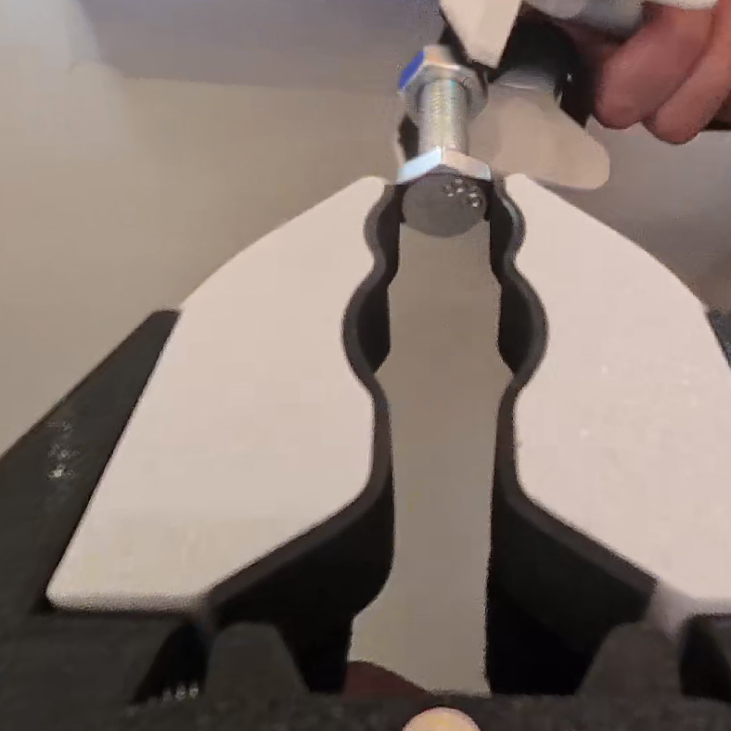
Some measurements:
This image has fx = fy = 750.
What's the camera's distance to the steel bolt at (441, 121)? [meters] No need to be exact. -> 0.13 meters
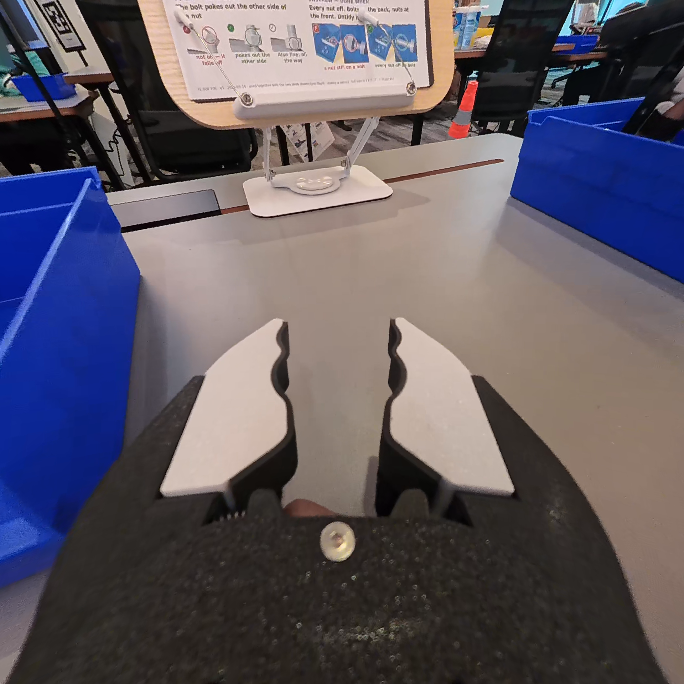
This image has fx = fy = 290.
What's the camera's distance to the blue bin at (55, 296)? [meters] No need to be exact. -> 0.15 meters
